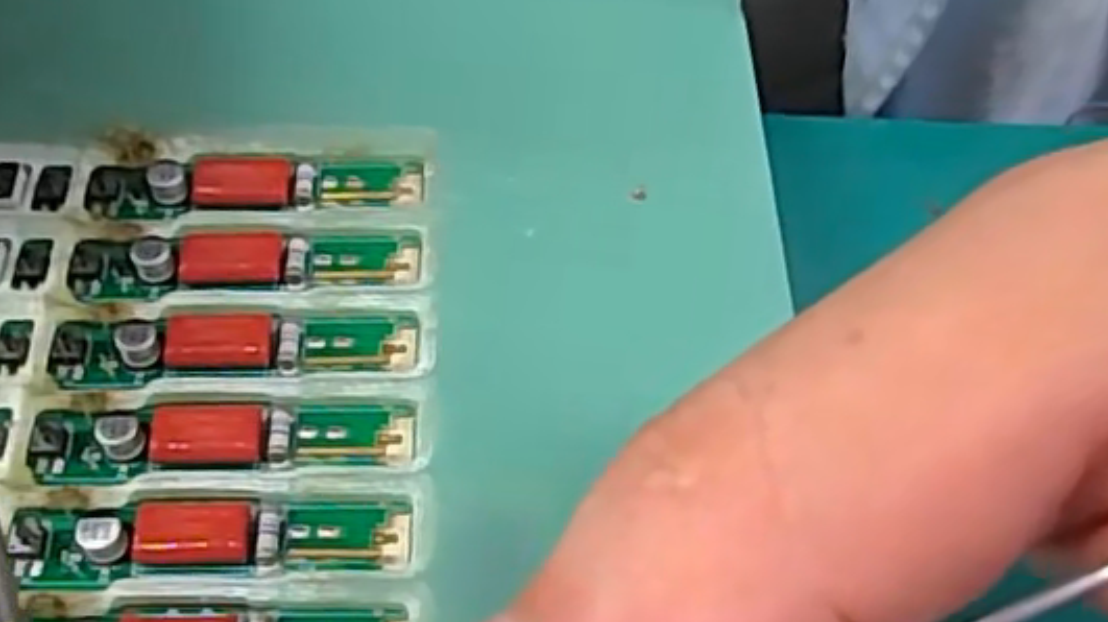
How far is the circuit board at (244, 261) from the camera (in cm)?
19.4
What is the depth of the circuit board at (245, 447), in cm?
17.6
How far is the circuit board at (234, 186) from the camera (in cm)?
20.3
